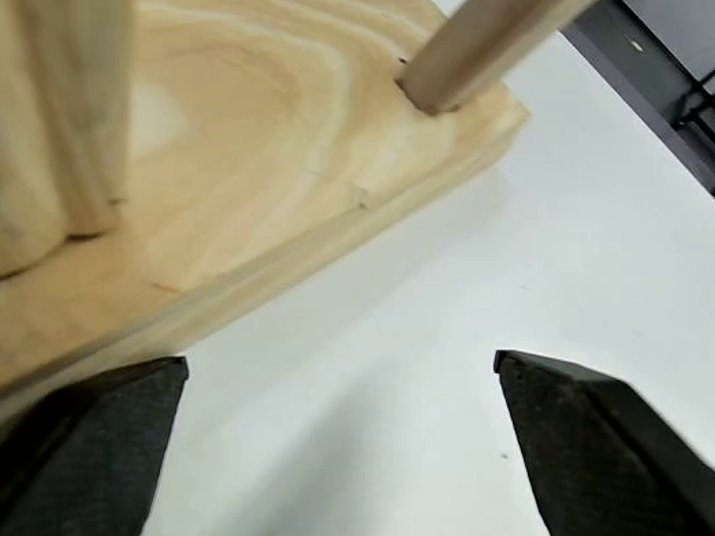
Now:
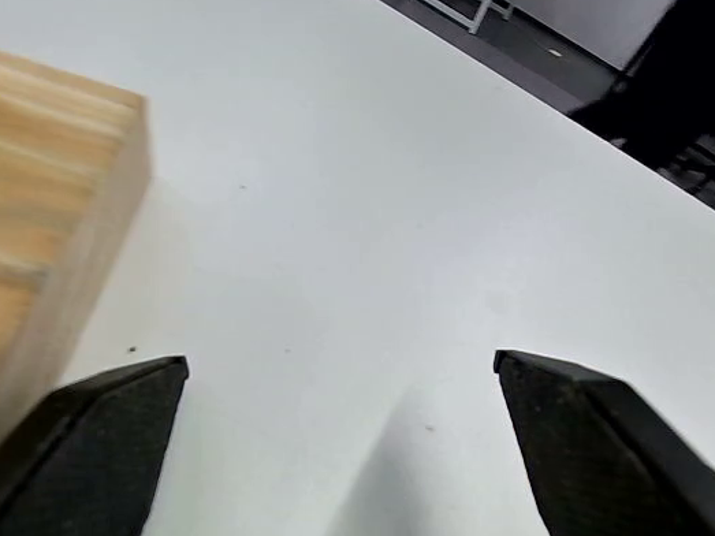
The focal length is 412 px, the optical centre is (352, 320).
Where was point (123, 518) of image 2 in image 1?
on the gripper
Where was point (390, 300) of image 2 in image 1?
hidden
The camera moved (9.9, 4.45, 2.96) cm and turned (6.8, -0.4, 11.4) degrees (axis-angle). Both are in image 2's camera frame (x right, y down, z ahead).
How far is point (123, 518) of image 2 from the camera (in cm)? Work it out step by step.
In image 1: it moves with the camera, so can't triangulate
Estimated depth ≈ 7.5 cm
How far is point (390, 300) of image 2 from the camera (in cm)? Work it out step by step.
In image 1: hidden, so can't triangulate
Estimated depth ≈ 15.4 cm
